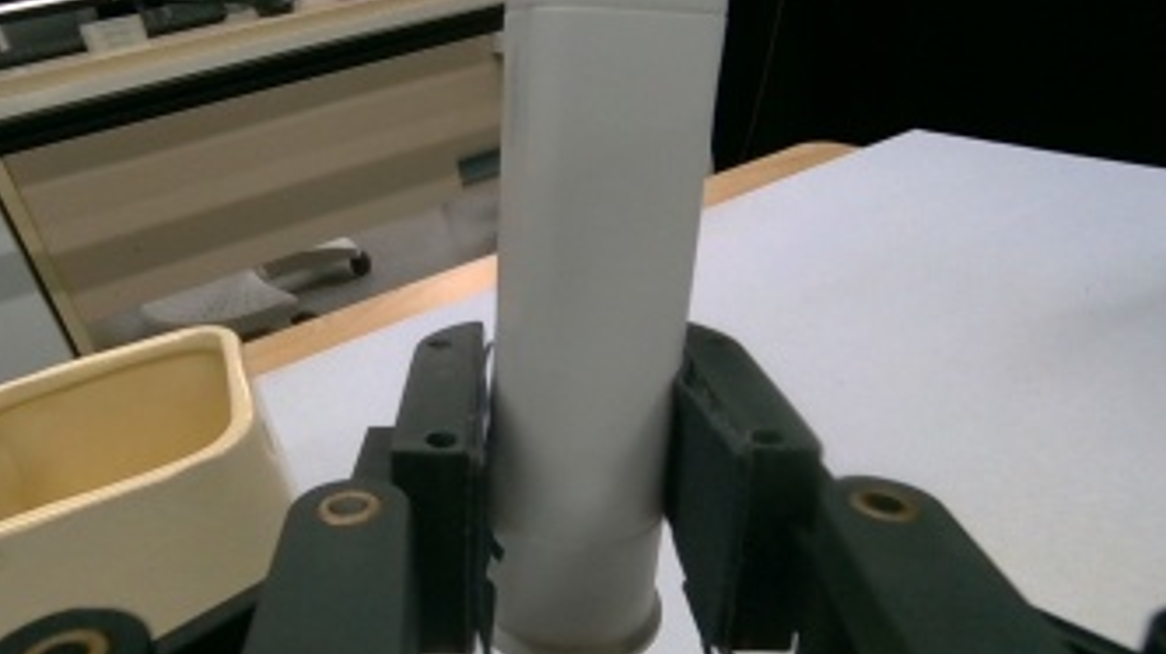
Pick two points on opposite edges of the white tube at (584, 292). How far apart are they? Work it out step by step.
Actual size ~ 2.2 cm
Edge pixels: (500, 286), (689, 300)
Size in the image = sqrt((689 - 500)**2 + (300 - 286)**2) = 190 px
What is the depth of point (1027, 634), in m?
0.053
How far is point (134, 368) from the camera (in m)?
0.231
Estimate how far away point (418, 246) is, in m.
2.239
